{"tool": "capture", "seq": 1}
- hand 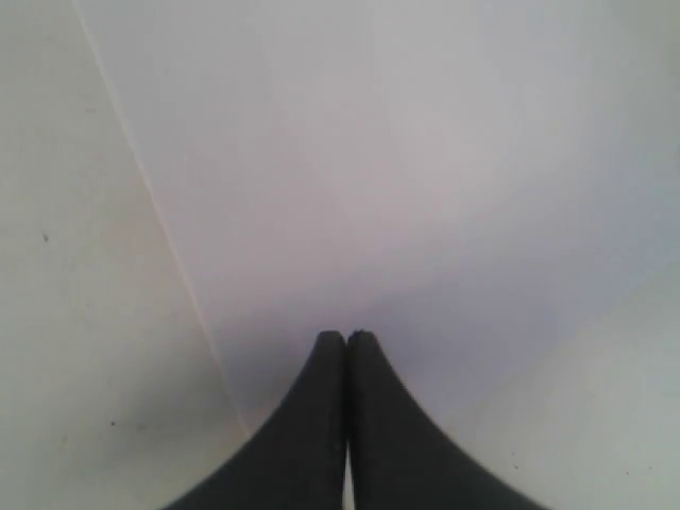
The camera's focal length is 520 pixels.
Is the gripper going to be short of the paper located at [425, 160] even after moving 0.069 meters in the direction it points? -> No.
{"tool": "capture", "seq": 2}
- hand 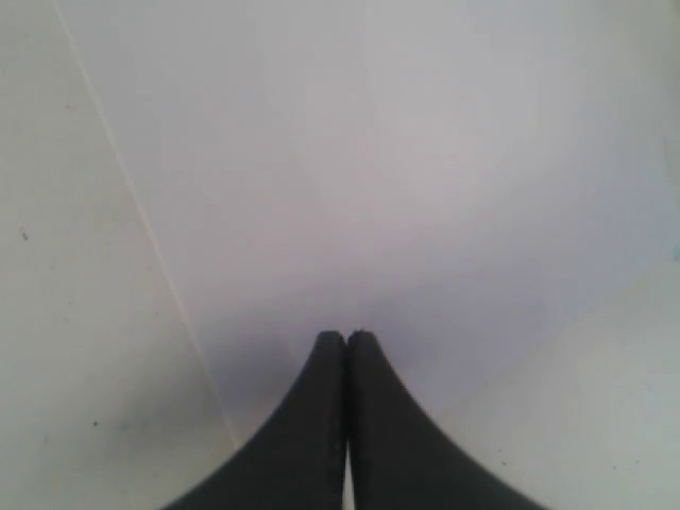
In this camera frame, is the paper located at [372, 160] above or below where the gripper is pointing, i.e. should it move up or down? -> Up.
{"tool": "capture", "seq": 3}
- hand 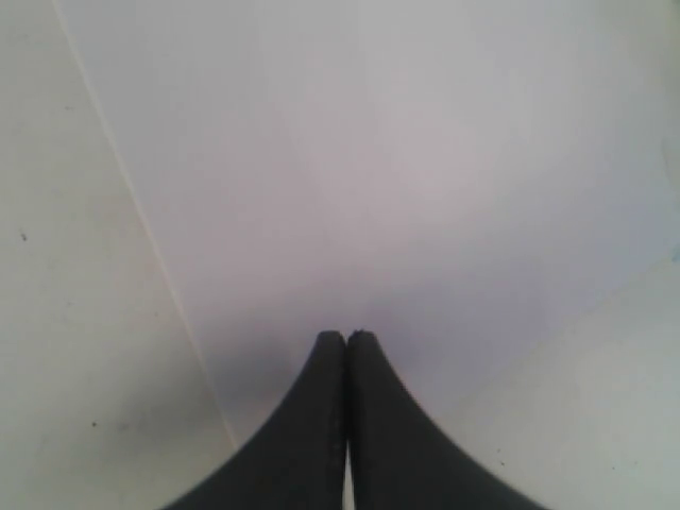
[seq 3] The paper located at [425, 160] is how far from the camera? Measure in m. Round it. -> ~0.15 meters.
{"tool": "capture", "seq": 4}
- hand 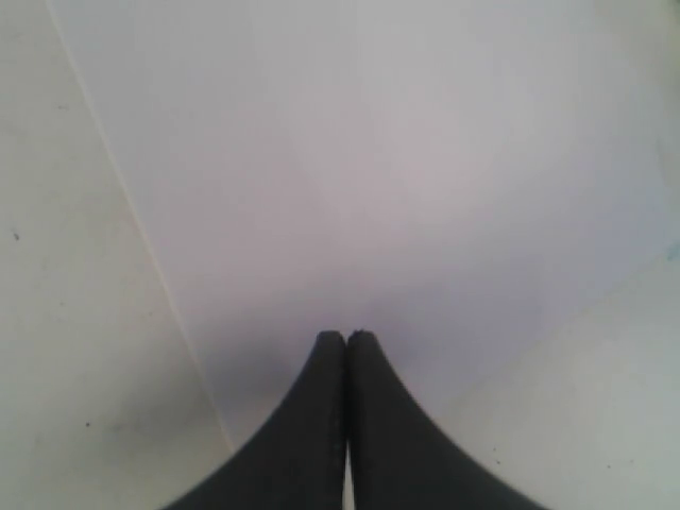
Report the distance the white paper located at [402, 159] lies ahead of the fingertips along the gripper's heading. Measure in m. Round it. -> ~0.04 meters.
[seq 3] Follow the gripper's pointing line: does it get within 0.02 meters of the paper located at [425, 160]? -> No.
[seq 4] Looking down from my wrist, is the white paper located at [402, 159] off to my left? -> No.
